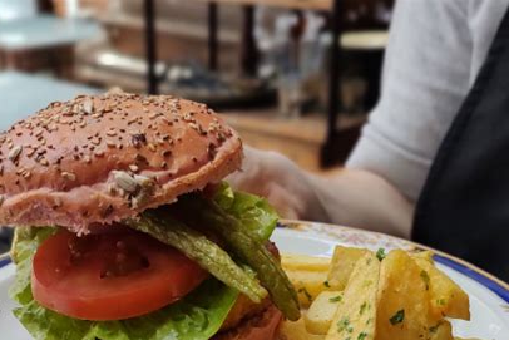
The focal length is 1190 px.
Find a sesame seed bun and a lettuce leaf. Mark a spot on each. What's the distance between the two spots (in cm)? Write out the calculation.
Sesame seed bun: pixel (99, 161), depth ≈ 46.5 cm
Lettuce leaf: pixel (141, 329), depth ≈ 48.2 cm
Gap in the image plane ≈ 6.8 cm
Depth gap = 48.2 - 46.5 = 1.7 cm
Straight-line distance = √(gap in the image plane² + depth gap²) = √(6.8² + 1.7²) = 7.0 cm
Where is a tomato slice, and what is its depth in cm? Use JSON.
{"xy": [110, 275], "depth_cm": 48.1}
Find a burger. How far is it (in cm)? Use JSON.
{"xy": [134, 241], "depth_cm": 49.0}
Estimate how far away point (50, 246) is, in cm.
49.9
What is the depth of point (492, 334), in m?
0.517
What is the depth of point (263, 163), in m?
0.618
